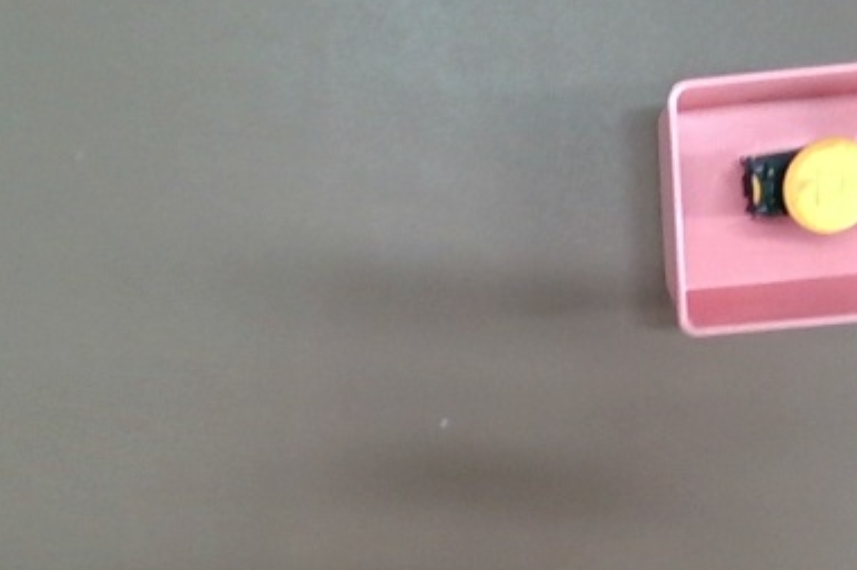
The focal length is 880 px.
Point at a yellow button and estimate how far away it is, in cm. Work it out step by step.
Location: (831, 185)
Edge pixels: (829, 138), (829, 233)
Size in the image = 233 - 138 = 95 px
Actual size ≈ 3.9 cm
Depth = focal length · actual size / size in the image = 880 · 3.9 / 95 = 36.1 cm
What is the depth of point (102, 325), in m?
0.460
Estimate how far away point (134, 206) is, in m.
0.444
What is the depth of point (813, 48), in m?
0.426
